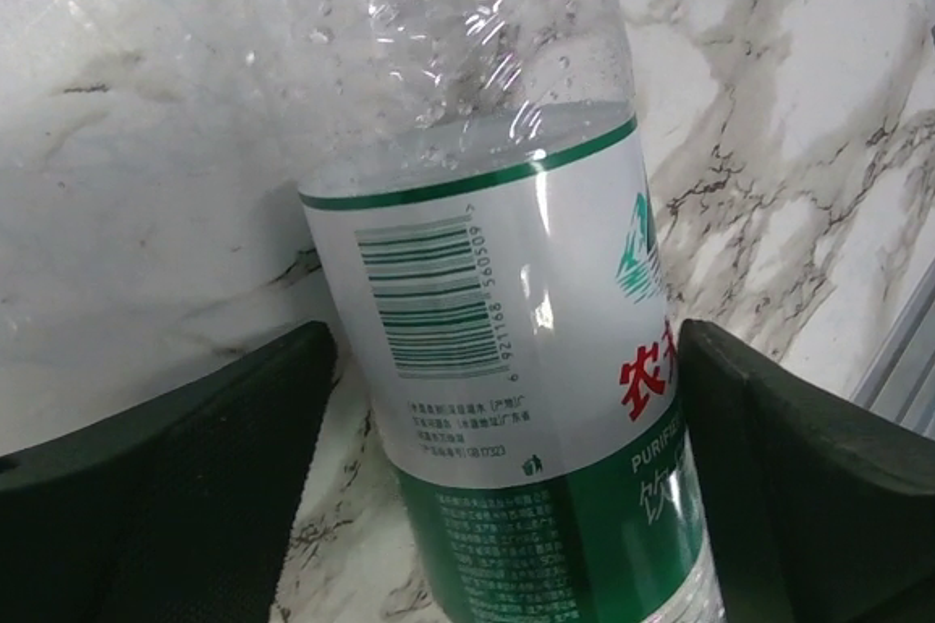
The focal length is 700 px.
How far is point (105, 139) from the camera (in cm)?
12.5
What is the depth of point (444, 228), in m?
0.106
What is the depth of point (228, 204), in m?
0.138
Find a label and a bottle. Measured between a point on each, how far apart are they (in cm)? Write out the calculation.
Label: pixel (494, 279), depth: about 10.9 cm
Bottle: pixel (481, 220), depth: about 10.6 cm
Offset across the image: about 0.9 cm
Depth offset = 10.9 - 10.6 = 0.3 cm
Straight-line distance = sqrt(offset across the image^2 + depth offset^2) = sqrt(0.9^2 + 0.3^2) = 0.9 cm
